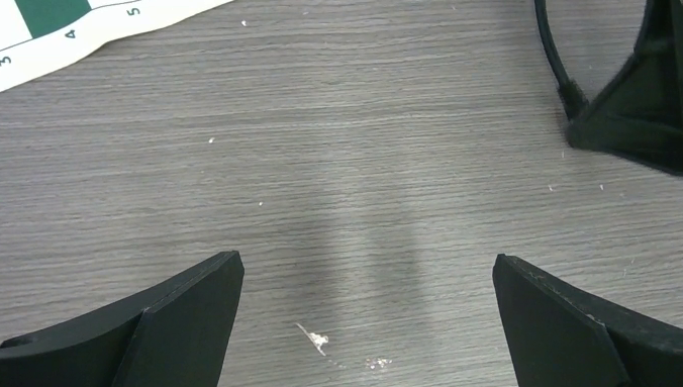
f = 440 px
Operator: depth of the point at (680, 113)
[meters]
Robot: 0.193 m, roughly.
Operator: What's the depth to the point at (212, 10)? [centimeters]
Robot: Close to 26.6 cm.
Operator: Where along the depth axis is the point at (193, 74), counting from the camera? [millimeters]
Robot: Its depth is about 260 mm.
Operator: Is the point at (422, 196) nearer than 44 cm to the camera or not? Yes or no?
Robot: yes
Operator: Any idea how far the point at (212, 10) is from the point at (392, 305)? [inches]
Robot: 7.9 in
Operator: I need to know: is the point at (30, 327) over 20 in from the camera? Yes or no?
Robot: no
